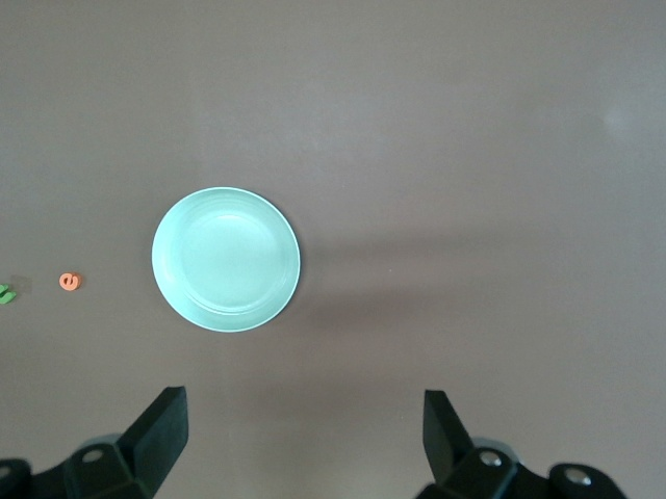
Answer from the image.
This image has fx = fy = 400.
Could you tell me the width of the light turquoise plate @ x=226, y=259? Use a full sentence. The estimated width of the light turquoise plate @ x=226, y=259 is 20cm.
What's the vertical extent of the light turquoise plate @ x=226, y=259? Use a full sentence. In this pose, the height of the light turquoise plate @ x=226, y=259 is 2cm.
